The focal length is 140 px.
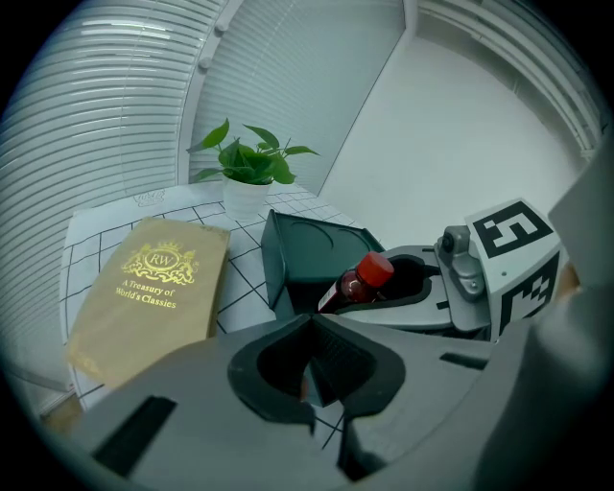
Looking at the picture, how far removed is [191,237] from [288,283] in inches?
5.91

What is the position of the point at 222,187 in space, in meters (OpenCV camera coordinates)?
(-0.259, -0.176, 0.385)

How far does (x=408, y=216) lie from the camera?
2.917 ft

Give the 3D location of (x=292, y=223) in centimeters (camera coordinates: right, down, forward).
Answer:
(-2.7, -3.8, 25.1)

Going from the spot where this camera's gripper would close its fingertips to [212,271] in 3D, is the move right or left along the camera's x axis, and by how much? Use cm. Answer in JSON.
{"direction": "left", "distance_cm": 11.9}

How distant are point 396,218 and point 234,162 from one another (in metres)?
1.05

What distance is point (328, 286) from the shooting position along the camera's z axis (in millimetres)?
193

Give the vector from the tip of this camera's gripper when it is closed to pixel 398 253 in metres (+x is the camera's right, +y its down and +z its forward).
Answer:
(0.099, -0.044, 0.044)

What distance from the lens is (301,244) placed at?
222 mm

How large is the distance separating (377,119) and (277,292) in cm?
125.1

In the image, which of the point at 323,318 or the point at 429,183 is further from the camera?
the point at 429,183

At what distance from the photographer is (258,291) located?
20.6 cm

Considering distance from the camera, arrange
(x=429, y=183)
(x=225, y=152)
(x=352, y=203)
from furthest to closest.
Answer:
1. (x=352, y=203)
2. (x=429, y=183)
3. (x=225, y=152)

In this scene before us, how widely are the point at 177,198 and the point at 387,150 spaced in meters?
1.17

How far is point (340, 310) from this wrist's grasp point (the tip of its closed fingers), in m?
0.03

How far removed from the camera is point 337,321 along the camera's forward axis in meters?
0.09

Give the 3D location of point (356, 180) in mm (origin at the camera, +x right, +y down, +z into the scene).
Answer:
(371, -494, 1022)

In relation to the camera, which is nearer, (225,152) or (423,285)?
(423,285)

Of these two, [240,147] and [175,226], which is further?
[240,147]

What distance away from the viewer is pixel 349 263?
0.772ft

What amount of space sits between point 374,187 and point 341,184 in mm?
267

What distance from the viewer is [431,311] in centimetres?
8.7

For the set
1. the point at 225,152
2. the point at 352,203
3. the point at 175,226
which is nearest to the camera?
the point at 175,226

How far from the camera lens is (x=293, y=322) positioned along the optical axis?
0.09 m

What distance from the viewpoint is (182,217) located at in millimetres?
242

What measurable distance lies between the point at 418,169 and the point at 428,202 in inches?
9.18

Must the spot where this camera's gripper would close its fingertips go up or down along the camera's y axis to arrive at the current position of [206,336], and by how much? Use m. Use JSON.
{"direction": "down", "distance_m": 0.028}
